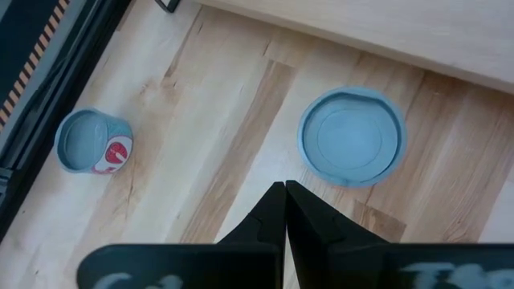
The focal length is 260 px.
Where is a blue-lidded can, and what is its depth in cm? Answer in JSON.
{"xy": [352, 137], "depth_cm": 16.9}
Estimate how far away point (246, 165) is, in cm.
23.6
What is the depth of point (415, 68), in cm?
21.2
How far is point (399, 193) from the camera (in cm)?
20.0
